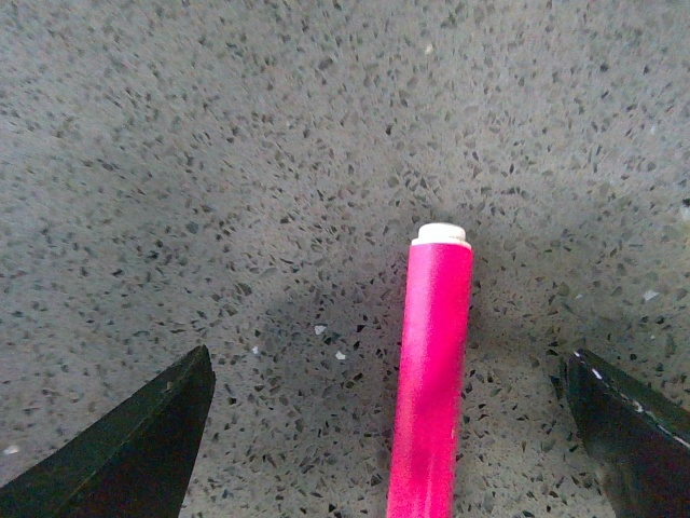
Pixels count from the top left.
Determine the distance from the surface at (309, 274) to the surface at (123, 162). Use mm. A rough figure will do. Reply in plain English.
~67 millimetres
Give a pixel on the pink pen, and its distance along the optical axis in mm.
(428, 372), 99 millimetres
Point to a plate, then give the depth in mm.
I can't answer that: there isn't a plate in the photo.
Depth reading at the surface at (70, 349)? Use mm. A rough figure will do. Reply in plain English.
That's 122 millimetres.
